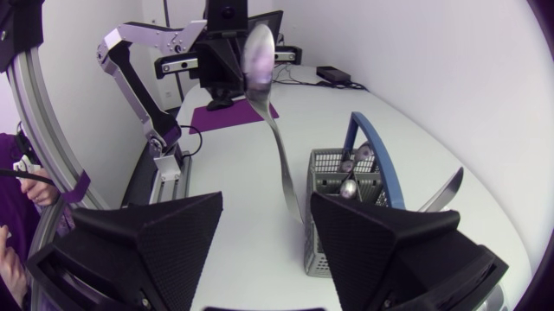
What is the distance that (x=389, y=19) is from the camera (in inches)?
24.99

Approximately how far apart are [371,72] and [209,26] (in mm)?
976

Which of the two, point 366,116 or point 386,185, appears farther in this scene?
point 366,116

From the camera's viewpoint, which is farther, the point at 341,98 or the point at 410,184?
the point at 341,98

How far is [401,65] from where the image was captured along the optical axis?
680mm

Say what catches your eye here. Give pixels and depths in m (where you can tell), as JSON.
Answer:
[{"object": "spoon", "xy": [258, 52], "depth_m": 0.117}, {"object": "knife", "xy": [446, 192]}, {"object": "basket", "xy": [333, 173]}]

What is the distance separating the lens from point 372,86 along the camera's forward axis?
0.92 metres

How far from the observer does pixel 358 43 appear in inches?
36.16

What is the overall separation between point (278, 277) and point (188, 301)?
27.7cm

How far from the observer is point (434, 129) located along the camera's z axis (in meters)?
0.58

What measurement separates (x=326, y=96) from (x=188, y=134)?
2.157 feet

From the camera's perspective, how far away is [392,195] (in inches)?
6.21

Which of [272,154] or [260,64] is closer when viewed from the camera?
[260,64]

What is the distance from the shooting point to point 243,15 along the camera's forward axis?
0.606 feet

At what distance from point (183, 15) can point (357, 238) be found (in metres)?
3.00

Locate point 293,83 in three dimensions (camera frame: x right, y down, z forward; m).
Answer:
(0.137, -0.359, 1.088)

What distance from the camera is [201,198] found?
0.285ft

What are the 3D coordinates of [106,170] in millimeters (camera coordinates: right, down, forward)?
(-1351, 208, 1218)
